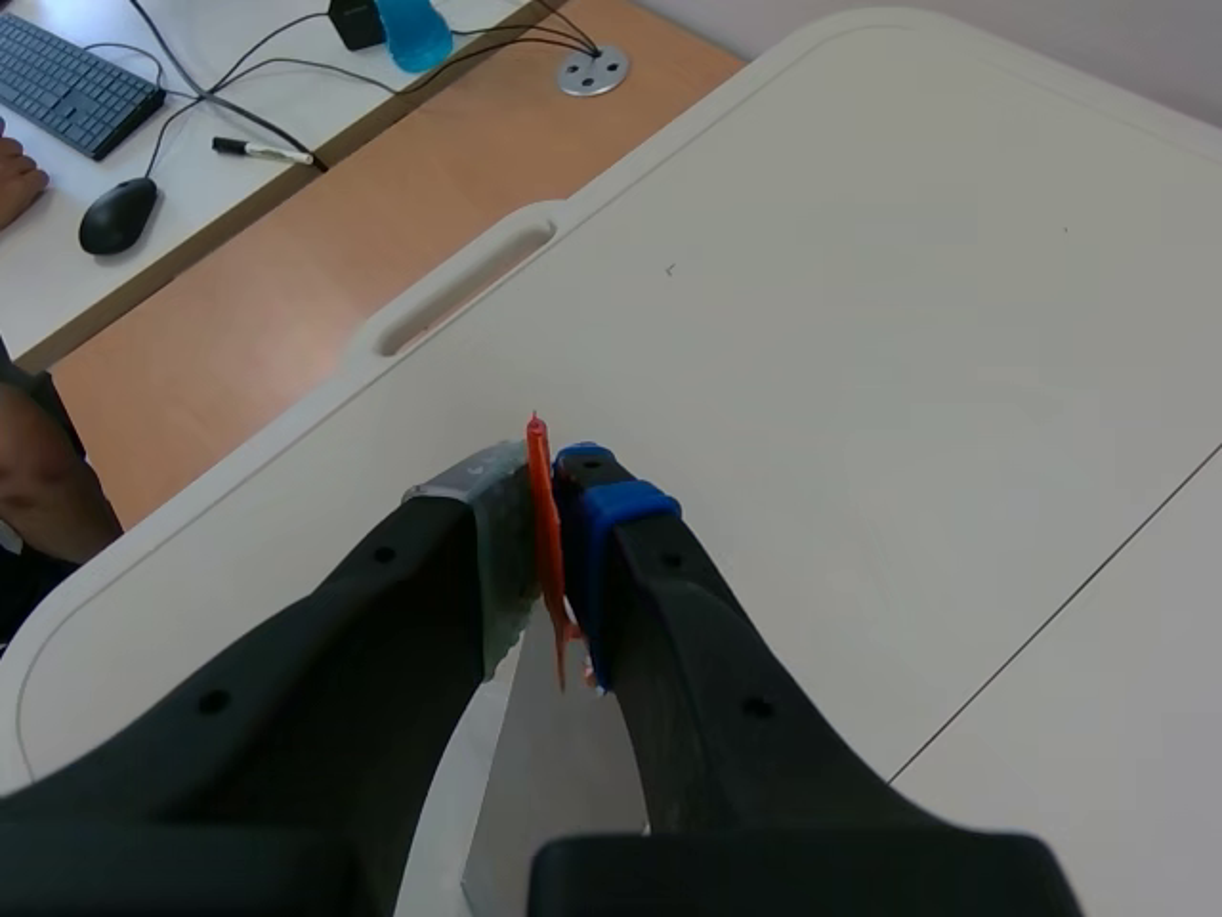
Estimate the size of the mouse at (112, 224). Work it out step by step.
Actual size: about 9.6 cm
Endpoints: (87, 250), (153, 184)
Size in the image = sqrt((153 - 87)^2 + (250 - 184)^2) = 93 px
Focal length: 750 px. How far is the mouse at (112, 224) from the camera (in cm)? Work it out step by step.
Depth = focal length * actual size / size in the image = 750 * 9.6 / 93 = 77.4 cm
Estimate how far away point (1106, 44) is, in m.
0.45
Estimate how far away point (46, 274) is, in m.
0.76
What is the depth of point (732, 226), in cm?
33.5
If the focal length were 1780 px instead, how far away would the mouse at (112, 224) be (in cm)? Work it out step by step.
Depth = focal length * actual size / size in the image = 1780 * 9.6 / 93 = 183.7 cm
